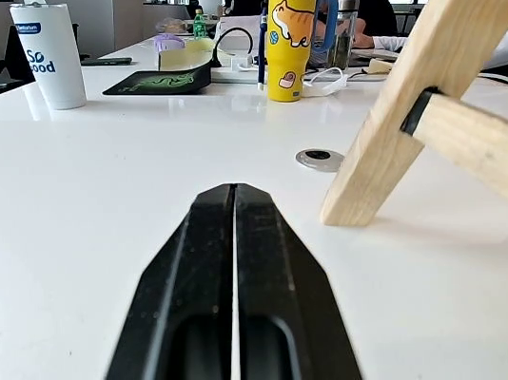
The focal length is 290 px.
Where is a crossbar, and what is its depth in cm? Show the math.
Pixel: (473, 139)
Opposite edges: (469, 170), (503, 117)
Size in pixels = √((503 - 469)² + (170 - 117)²) = 63 px
Actual size ≈ 2.5 cm
Depth = focal length · actual size / size in pixels = 290 · 2.5 / 63 = 11.5 cm
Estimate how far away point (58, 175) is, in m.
0.311
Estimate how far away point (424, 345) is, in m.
0.150
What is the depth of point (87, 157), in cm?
35.1
